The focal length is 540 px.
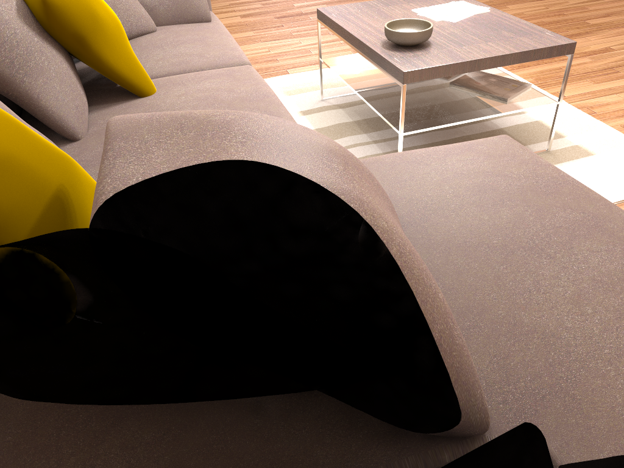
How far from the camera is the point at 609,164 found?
8.58 ft

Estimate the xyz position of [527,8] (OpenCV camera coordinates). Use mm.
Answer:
(1928, -2015, 4836)

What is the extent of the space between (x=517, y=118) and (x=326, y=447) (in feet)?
8.72

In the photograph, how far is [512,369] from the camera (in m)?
0.99

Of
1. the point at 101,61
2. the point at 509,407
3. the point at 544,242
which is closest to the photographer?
the point at 509,407

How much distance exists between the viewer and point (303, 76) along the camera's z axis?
147 inches

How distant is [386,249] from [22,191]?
78 centimetres

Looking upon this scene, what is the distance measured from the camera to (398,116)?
8.41 feet

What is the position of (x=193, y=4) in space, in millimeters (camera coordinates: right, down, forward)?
(-632, -1223, 2881)

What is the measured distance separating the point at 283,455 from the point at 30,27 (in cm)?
165

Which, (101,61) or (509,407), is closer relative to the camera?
(509,407)

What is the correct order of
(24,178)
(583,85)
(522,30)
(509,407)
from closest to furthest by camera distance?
(509,407) < (24,178) < (522,30) < (583,85)

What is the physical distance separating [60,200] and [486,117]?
6.50 ft

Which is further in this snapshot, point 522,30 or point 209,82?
point 522,30

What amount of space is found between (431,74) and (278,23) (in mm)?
2940

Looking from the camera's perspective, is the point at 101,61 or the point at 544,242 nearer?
the point at 544,242

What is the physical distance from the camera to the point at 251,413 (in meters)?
0.94

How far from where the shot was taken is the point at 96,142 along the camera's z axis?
1828 mm

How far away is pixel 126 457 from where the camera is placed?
89 centimetres

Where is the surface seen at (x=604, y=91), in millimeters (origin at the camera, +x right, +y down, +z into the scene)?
(1800, -877, 3329)

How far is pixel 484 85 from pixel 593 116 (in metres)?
0.78

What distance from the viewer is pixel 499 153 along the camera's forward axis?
1665 mm

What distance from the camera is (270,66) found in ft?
13.0
